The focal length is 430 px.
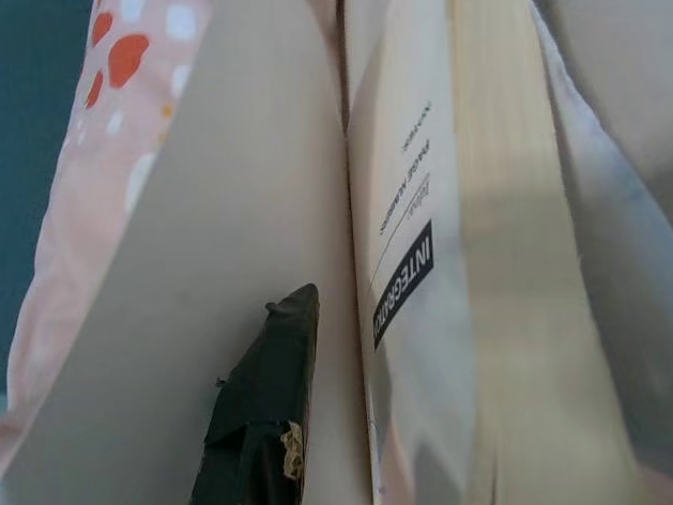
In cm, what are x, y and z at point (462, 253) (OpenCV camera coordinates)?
(2.1, 0.0, 7.2)

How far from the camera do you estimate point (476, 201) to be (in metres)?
0.072

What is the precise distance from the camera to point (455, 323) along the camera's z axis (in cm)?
7.2

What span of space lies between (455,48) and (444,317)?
49mm

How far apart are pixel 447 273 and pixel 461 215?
1.0 centimetres

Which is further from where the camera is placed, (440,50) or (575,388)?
(440,50)

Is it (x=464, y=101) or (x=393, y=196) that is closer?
(x=464, y=101)

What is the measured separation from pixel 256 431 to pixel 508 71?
7.4cm

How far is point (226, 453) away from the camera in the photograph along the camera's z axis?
2.73 inches

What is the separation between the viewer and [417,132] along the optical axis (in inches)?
3.48

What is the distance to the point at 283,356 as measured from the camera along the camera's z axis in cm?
8.0

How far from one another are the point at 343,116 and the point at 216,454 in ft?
0.421

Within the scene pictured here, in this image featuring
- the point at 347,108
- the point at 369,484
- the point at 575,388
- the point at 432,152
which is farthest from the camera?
the point at 347,108

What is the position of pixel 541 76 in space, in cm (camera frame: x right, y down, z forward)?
(3.5, -3.0, 7.3)

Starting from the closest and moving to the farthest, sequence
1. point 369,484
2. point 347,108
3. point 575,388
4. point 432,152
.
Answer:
point 575,388 < point 432,152 < point 369,484 < point 347,108

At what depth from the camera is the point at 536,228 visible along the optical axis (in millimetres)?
67

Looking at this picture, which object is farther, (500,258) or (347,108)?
(347,108)

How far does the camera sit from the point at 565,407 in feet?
0.203

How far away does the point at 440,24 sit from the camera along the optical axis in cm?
8.3

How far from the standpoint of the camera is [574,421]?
0.201 ft

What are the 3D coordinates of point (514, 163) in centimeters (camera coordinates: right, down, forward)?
(2.9, -1.5, 7.1)

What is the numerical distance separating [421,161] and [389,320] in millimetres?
36
